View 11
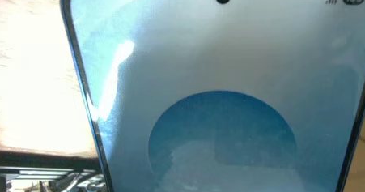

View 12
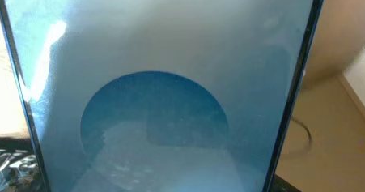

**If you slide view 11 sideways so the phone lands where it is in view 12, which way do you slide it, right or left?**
Left.

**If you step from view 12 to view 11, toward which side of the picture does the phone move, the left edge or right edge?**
Right edge.

